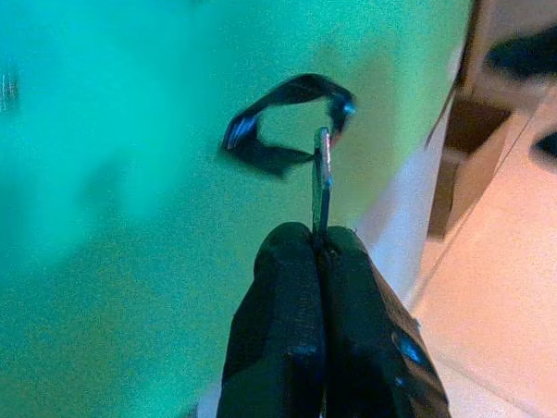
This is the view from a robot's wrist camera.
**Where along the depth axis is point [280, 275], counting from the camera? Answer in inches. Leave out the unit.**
2.8

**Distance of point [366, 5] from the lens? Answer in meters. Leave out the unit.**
0.263

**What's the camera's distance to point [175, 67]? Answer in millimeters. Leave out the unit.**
165

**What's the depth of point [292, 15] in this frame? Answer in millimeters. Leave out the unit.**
209

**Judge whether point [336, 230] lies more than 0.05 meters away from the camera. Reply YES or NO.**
YES

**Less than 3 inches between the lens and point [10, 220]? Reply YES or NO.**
NO

